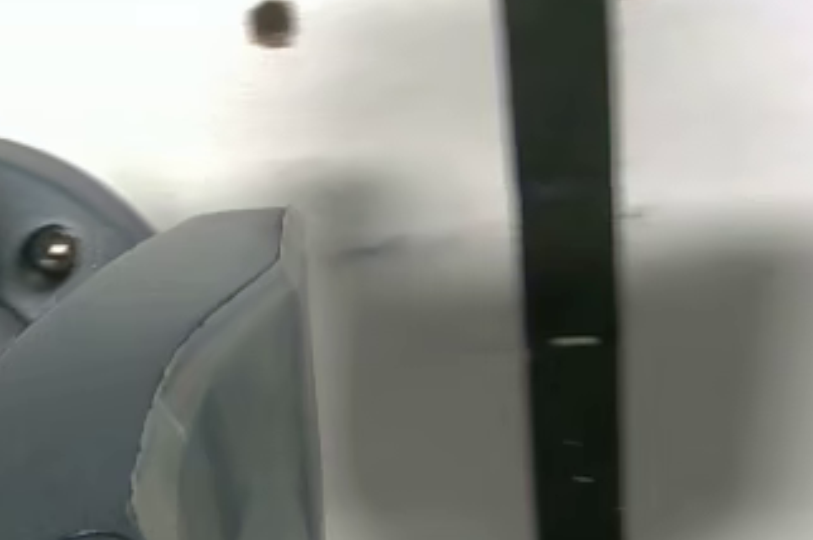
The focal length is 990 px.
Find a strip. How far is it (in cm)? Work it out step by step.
Position in the image: (566, 261)
Edge pixels: (522, 258), (618, 257)
Apparent size = √((618 - 522)² + (258 - 257)²) = 96 px
Physical size ≈ 1.9 cm
Depth = focal length · physical size / apparent size = 990 · 1.9 / 96 = 19.6 cm
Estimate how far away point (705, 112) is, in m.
0.18
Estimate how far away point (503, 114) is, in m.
0.18
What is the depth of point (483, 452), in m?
0.21
